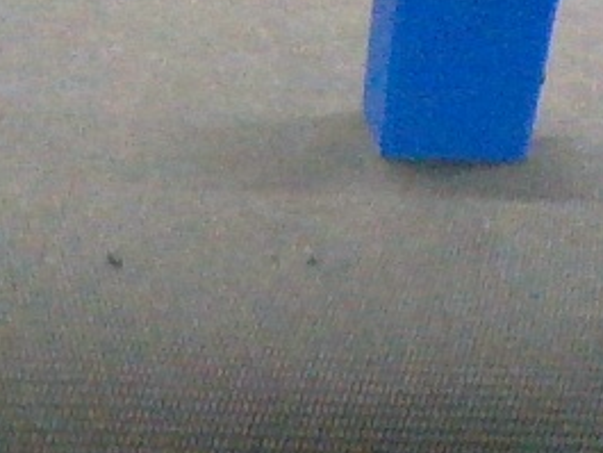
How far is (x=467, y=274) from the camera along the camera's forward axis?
0.22 meters

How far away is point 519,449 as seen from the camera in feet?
0.60

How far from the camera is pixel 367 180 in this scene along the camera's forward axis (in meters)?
0.27

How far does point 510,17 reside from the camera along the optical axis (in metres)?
0.26

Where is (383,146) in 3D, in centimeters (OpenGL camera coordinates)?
(2.4, 2.3, -28.0)

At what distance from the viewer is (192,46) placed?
0.40m

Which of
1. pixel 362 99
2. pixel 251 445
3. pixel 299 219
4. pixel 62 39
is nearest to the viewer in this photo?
pixel 251 445

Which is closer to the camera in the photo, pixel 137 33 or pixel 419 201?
pixel 419 201

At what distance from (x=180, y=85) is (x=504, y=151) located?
124 millimetres

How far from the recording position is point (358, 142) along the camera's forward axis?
0.963 ft

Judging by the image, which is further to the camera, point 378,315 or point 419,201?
point 419,201

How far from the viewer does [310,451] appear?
182mm

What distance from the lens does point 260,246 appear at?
0.23 m

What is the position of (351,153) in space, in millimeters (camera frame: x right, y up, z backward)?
(15, 21, -285)

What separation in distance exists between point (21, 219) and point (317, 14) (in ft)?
0.86

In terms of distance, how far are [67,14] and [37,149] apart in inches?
7.16

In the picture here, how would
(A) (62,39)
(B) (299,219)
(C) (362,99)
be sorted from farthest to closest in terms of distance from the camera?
(A) (62,39), (C) (362,99), (B) (299,219)

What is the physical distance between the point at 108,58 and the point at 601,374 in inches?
9.86

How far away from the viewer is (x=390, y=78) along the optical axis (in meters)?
0.27

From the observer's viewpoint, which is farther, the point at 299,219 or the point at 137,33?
the point at 137,33

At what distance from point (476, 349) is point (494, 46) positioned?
4.26 inches

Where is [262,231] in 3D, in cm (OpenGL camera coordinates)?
(-1.0, -0.2, -23.3)

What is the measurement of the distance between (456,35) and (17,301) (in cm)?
14.2
